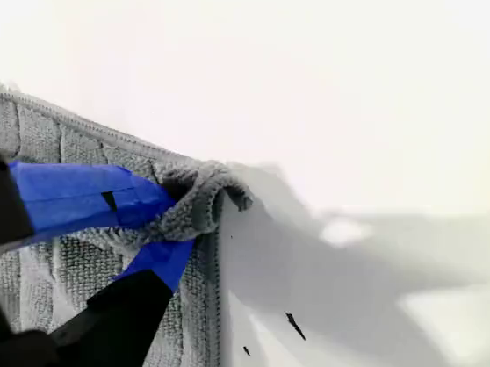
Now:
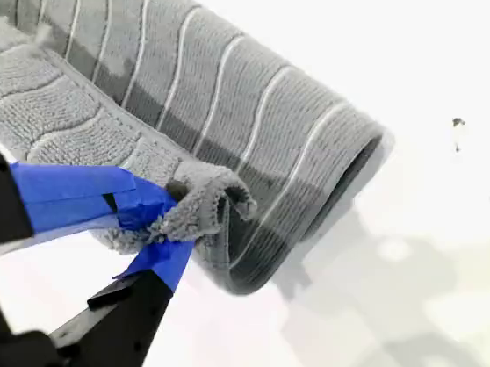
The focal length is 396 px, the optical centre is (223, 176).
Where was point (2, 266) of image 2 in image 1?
out of view
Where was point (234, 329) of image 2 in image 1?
out of view
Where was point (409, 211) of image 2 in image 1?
out of view
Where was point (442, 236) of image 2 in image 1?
out of view
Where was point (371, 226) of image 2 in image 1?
out of view
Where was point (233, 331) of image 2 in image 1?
out of view
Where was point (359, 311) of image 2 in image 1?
out of view
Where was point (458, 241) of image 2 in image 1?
out of view
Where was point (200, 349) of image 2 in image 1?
out of view
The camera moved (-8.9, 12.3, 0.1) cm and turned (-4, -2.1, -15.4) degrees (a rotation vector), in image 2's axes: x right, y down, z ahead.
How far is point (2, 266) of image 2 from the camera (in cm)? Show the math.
In image 1: out of view, so can't triangulate
Depth ≈ 33.9 cm
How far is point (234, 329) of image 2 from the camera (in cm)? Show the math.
In image 1: out of view, so can't triangulate
Depth ≈ 22.6 cm
